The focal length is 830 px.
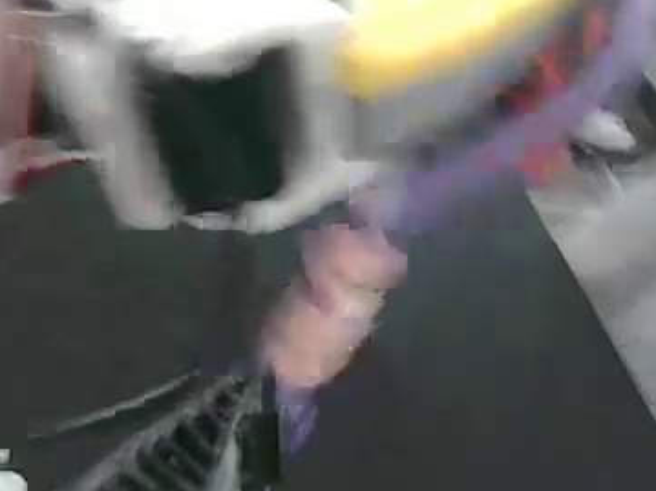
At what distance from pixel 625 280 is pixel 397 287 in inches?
7.88

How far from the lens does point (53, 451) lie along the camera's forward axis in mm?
427

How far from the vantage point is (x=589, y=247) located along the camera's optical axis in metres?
0.690

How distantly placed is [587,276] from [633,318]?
0.052 m

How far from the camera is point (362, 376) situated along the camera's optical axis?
534 millimetres

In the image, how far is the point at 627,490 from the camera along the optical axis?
0.553 m

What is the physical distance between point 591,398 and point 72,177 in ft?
1.301

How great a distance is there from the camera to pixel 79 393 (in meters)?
0.453

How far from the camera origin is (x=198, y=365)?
493 millimetres

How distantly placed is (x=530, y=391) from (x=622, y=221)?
0.177 meters

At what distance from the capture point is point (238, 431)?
11.8 cm

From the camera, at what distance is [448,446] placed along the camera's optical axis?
52.1 cm

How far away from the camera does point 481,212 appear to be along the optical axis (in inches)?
27.57

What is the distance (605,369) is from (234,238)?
29.7cm

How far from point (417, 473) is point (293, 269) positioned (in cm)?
16.4

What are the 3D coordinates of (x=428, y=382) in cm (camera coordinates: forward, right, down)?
(55.1, 6.7, 9.2)

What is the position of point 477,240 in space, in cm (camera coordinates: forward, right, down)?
(67.3, 12.2, -0.4)

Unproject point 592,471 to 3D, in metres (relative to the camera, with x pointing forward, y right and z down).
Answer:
(0.552, 0.177, 0.151)
